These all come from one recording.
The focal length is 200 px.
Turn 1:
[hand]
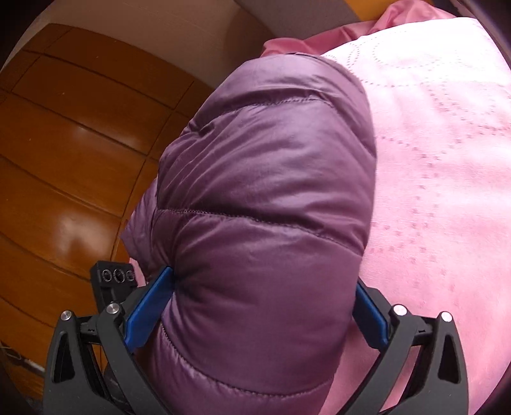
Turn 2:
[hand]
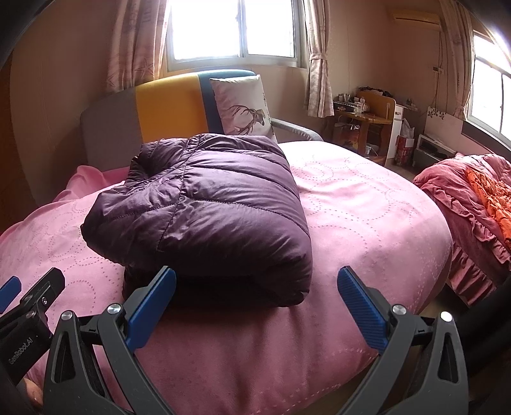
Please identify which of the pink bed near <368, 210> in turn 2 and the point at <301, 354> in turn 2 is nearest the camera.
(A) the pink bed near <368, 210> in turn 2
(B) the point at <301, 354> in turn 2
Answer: B
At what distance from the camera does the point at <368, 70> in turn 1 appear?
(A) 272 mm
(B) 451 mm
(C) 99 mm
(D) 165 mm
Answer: D
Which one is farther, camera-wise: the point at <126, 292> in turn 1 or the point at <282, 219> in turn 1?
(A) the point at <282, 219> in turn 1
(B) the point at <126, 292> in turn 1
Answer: B
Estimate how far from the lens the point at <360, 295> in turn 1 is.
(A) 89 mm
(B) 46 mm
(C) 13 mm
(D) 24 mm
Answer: A
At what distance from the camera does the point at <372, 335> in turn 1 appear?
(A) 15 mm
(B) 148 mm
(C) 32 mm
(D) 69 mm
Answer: D
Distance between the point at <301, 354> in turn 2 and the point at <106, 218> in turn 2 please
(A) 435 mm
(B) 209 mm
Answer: B
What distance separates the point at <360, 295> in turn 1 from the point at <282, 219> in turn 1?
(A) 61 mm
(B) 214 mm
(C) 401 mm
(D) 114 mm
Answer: A
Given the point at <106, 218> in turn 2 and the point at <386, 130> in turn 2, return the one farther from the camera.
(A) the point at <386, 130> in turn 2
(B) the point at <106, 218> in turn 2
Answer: A
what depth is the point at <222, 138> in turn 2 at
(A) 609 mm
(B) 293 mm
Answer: B
